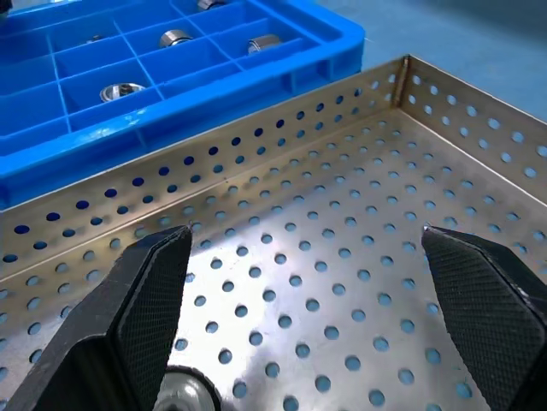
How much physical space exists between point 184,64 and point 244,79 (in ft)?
0.347

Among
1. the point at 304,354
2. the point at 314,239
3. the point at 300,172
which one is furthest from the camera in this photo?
the point at 300,172

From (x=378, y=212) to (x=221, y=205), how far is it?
8.9 centimetres

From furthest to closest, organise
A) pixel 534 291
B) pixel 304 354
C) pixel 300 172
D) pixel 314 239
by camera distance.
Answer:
pixel 300 172 → pixel 314 239 → pixel 304 354 → pixel 534 291

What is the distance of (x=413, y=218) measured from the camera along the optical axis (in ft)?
0.603

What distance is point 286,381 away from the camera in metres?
0.136

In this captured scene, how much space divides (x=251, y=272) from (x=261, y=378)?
5.0 cm

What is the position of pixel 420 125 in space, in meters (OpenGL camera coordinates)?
(0.106, 0.056, -0.233)

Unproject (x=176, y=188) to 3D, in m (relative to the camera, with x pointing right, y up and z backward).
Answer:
(-0.053, 0.010, -0.196)

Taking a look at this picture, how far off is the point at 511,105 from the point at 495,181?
4.3cm

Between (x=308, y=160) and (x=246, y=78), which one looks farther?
(x=308, y=160)

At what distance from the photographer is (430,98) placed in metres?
0.221

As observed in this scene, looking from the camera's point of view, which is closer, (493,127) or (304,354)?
(304,354)

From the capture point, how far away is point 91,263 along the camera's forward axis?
0.177 meters

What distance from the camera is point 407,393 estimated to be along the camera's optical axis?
13.0 centimetres

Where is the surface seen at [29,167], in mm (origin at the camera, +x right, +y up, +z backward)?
(-107, 18, -149)

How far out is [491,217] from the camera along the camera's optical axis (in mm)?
181

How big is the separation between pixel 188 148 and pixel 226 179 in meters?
0.036

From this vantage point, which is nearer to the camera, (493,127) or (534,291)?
(534,291)

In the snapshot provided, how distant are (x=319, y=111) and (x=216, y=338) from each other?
14.7 cm

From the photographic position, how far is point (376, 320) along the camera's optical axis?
0.149 metres

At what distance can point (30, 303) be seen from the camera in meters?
0.167

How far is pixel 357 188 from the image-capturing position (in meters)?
0.200
